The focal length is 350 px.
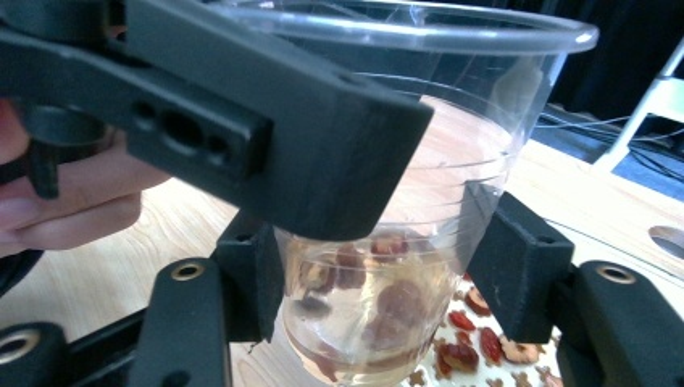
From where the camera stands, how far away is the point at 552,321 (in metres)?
0.07

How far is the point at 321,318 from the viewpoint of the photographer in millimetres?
82

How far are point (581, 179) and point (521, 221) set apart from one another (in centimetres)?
43.1

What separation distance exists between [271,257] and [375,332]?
0.03m

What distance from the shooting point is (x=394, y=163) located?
0.166 ft

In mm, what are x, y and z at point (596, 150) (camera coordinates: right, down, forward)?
(1191, -198, 1628)

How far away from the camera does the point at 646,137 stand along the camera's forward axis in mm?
1652

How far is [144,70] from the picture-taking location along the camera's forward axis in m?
0.05

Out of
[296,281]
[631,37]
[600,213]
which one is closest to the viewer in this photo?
[296,281]

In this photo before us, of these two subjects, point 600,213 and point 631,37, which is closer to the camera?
point 600,213

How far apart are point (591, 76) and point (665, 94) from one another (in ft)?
1.45

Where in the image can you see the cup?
(452, 162)

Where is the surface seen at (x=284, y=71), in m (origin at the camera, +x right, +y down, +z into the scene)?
(-0.007, -0.015, 0.043)

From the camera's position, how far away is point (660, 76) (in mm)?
1341

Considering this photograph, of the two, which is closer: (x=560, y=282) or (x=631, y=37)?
(x=560, y=282)

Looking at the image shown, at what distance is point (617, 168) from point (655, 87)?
1.137ft

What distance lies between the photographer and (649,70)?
5.188 feet

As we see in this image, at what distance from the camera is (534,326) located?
0.252 ft
